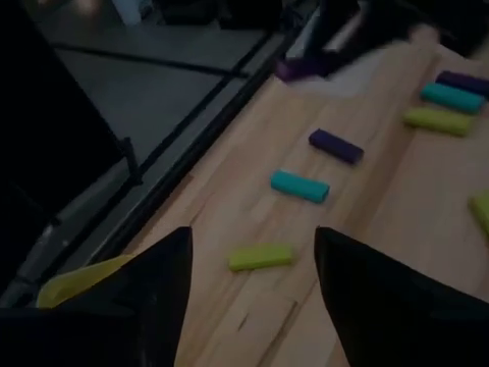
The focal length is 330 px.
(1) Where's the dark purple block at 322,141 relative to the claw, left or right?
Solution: right
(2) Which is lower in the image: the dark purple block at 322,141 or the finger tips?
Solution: the finger tips
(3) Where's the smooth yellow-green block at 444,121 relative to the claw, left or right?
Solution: right
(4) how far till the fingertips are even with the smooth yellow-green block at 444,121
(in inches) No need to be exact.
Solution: about 13 in
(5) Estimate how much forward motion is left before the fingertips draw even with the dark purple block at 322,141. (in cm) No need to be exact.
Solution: about 36 cm
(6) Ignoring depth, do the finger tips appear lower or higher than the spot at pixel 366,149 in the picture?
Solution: lower
